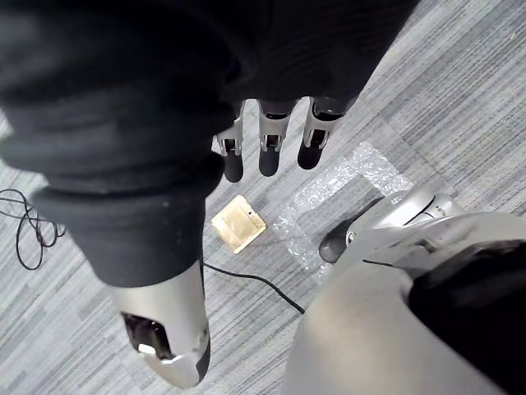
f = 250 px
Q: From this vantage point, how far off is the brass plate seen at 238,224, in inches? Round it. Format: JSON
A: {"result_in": 23}
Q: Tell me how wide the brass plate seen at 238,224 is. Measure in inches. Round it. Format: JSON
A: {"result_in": 4}
